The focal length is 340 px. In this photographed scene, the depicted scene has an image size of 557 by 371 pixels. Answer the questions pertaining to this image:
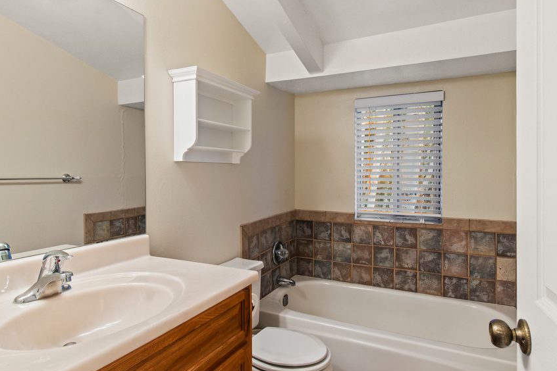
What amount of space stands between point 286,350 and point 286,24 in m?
1.69

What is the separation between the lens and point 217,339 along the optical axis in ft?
3.35

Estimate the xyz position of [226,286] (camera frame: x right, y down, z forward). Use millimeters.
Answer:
(-161, 314, 1053)

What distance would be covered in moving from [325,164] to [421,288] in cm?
125

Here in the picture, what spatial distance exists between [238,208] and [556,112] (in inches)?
72.9

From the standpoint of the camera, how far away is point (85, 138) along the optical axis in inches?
50.3

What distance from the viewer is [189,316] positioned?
2.87ft

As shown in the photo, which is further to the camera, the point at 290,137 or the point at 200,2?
the point at 290,137

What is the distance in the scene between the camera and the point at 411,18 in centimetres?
209

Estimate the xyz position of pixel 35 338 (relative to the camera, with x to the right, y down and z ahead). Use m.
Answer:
(-0.64, 0.40, 0.87)

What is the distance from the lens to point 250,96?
2.08 metres

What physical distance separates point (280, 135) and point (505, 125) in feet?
5.27

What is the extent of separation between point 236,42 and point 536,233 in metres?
2.01

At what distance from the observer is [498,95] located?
96.2 inches

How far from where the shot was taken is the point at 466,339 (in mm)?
2340

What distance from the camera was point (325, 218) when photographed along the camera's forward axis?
9.76 ft

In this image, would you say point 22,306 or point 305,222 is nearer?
point 22,306

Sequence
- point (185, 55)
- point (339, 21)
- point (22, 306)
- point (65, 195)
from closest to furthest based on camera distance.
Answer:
point (22, 306), point (65, 195), point (185, 55), point (339, 21)

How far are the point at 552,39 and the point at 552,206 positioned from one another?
26cm

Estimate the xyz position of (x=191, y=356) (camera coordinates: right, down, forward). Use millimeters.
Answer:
(-235, 465, 911)

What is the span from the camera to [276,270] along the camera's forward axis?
266 cm

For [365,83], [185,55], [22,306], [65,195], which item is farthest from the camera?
[365,83]

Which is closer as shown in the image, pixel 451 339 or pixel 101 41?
pixel 101 41
